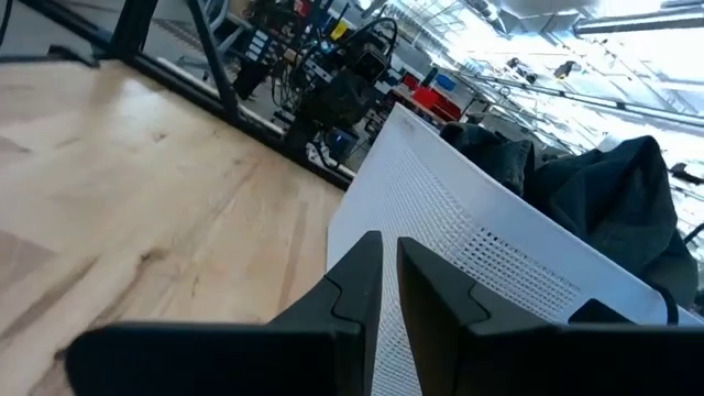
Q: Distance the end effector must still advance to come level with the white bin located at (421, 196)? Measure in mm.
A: Around 163 mm to go.
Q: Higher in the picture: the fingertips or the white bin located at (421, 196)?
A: In the picture, the white bin located at (421, 196) appears higher than the fingertips.
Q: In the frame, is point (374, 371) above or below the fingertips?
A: Point (374, 371) appears below the fingertips in the frame.
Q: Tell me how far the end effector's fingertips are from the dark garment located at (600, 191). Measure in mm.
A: Distance is 355 mm.
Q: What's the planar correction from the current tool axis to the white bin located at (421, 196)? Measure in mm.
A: The sideways and vertical offset from the gripper's axis to the white bin located at (421, 196) is 45 mm to the right and 42 mm down.
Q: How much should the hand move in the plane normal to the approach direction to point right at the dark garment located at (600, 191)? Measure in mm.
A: Move the gripper 246 mm to the right and 68 mm down.
